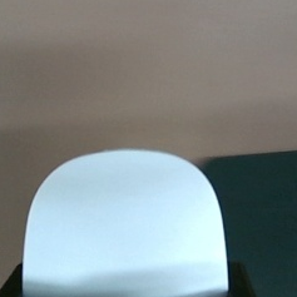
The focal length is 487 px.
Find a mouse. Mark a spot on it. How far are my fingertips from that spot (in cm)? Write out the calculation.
Where the fingertips would meet: pixel (131, 284), depth: about 16.4 cm
Mouse: pixel (126, 260), depth: about 13.6 cm
Ahead = object depth - fingertip depth = 13.6 - 16.4 = -2.8 cm
Right of the fingertips: about 0.0 cm
Down from the fingertips: about -1.8 cm
Distance = sqrt(ahead^2 + right^2 + down^2) = sqrt((-2.8)^2 + 0.0^2 + (-1.8)^2) = 3.3 cm
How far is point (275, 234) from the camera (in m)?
0.281
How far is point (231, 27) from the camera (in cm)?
25.5
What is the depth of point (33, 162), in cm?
26.2
